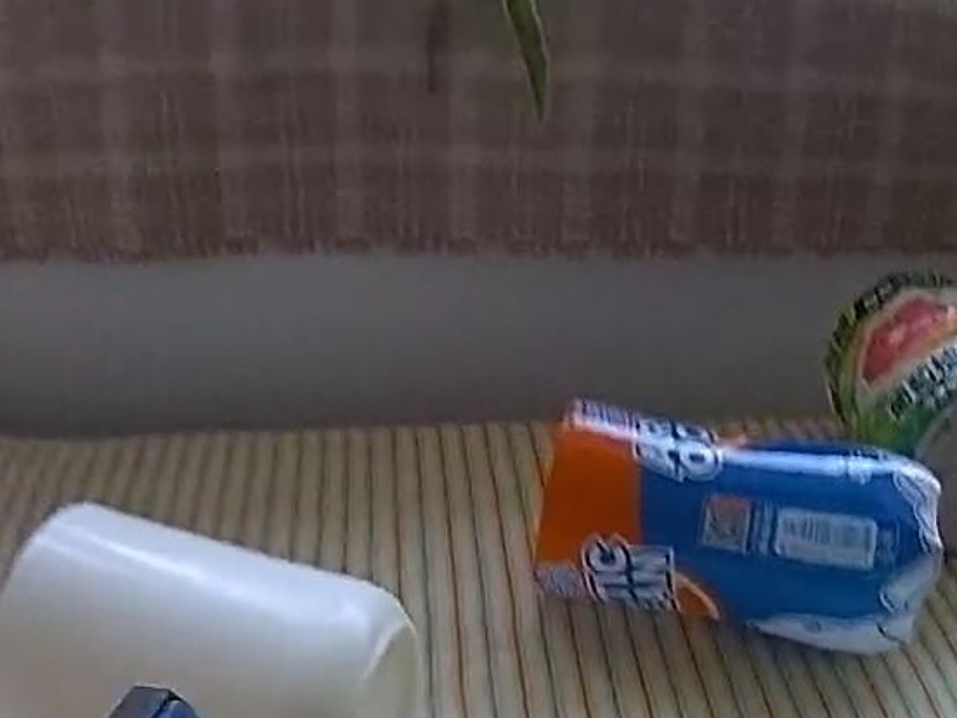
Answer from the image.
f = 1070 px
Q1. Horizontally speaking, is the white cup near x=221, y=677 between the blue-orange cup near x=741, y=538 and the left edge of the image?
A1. Yes.

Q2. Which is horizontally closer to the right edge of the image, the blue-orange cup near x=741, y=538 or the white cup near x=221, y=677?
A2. The blue-orange cup.

